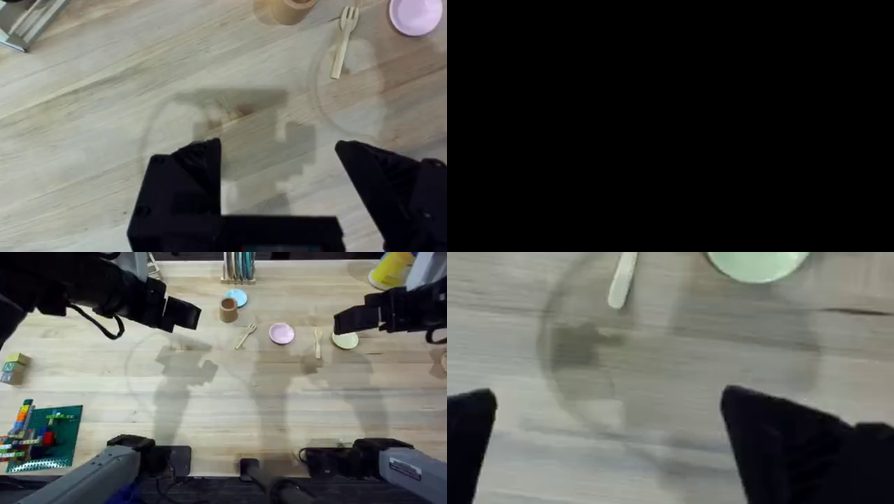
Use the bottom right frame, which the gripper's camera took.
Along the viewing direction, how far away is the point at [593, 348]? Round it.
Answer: About 15in
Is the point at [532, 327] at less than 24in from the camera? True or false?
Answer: True
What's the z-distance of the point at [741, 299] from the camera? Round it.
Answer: About 15in
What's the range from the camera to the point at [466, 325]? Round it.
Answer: About 14in
